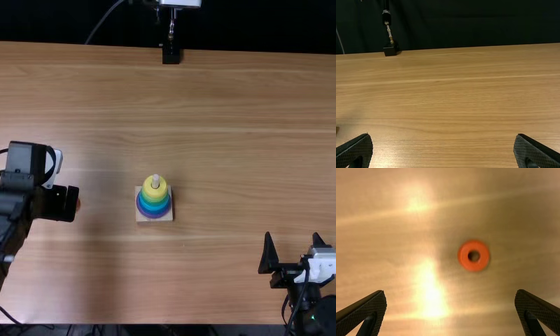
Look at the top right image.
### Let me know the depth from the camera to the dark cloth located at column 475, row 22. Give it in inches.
25.1in

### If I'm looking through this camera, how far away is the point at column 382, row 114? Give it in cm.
31.5cm

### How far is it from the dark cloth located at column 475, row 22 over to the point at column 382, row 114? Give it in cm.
53.0cm

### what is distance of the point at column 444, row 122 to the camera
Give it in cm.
29.1cm

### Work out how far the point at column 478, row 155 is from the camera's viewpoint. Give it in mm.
233mm

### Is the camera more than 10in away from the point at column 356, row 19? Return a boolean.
True

